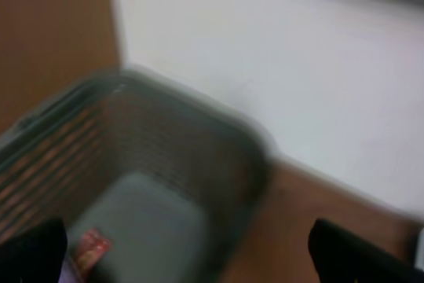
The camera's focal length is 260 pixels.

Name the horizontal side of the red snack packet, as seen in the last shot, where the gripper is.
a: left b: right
b
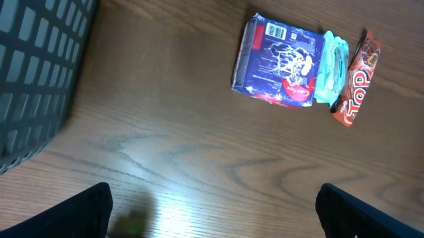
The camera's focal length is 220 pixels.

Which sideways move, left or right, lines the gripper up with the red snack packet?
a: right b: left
a
